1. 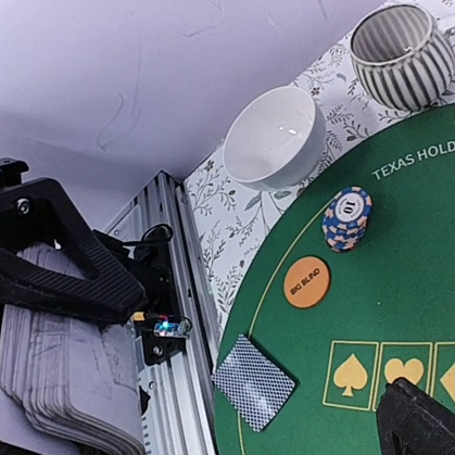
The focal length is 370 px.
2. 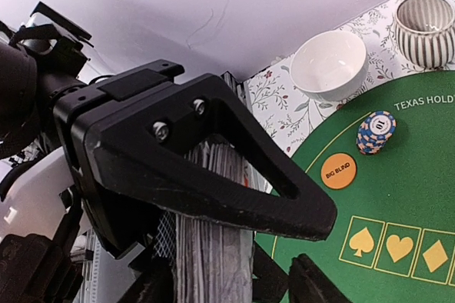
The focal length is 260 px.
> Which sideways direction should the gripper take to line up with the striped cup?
right
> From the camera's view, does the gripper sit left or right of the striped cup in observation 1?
left
